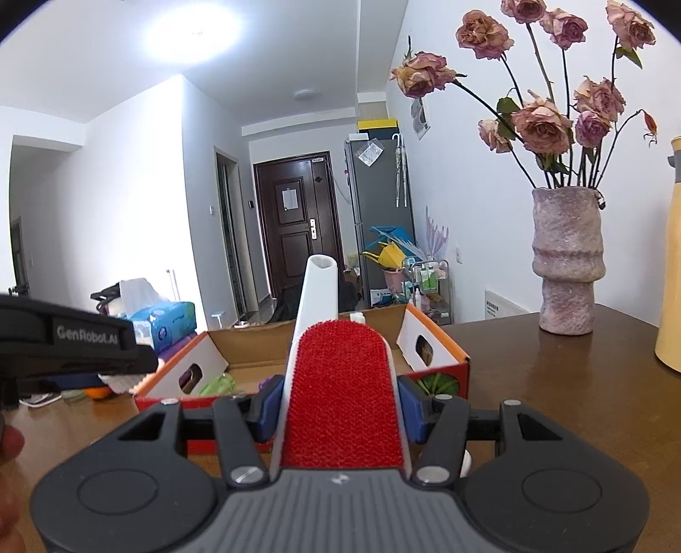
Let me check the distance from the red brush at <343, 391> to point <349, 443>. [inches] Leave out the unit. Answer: 1.0
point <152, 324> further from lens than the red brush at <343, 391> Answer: Yes
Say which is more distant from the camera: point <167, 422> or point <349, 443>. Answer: point <349, 443>
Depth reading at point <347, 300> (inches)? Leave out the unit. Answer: 65.5
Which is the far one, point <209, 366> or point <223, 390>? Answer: point <209, 366>
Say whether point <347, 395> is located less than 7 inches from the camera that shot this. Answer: Yes
